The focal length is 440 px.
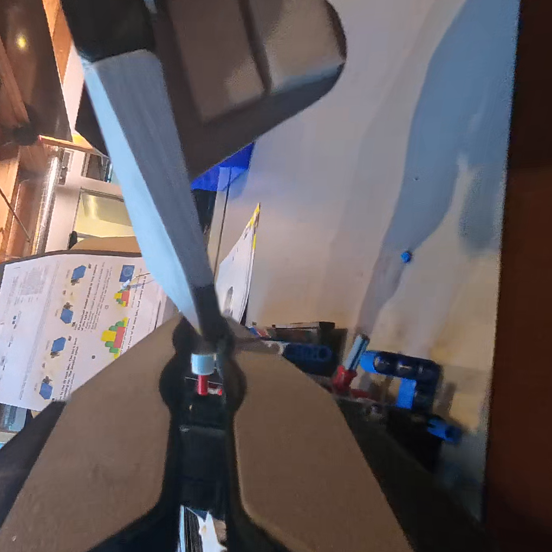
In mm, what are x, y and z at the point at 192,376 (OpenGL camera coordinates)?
(-39, -48, -190)

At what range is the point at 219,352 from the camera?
0.396 feet

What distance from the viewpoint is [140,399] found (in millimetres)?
88

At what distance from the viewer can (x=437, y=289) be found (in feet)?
0.534

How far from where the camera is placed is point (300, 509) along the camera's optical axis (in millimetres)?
67

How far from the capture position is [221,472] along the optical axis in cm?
18.5

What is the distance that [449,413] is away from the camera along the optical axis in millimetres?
138

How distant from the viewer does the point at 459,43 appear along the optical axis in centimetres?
19.6

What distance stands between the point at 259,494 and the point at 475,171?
0.434ft

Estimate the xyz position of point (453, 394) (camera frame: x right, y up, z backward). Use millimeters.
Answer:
(52, -39, -139)

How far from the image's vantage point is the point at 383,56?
26.5 cm

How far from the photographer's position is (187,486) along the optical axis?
181mm

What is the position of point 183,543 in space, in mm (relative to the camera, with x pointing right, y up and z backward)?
(-81, -239, -338)
